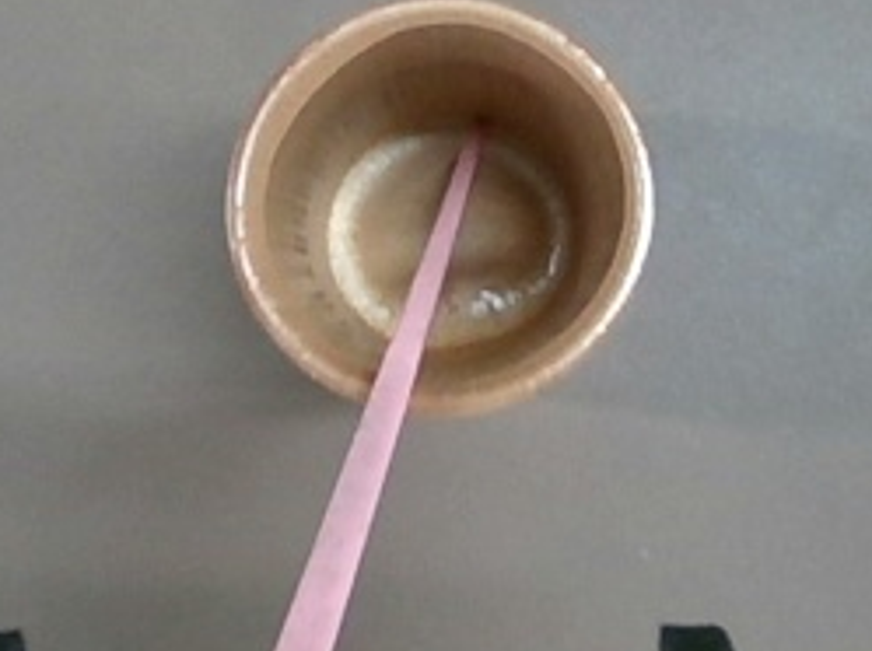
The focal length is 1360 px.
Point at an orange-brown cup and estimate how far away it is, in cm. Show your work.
Position in the image: (607, 257)
Edges: (263, 105), (614, 310)
Span in pixels = √((614 - 263)² + (310 - 105)²) = 406 px
Real span ≈ 7.8 cm
Depth = focal length × real span / span in pixels = 1360 × 7.8 / 406 = 26.1 cm
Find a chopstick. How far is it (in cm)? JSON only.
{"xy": [372, 460], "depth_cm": 22.7}
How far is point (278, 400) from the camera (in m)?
0.378
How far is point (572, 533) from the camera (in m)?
0.372
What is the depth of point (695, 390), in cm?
37.3
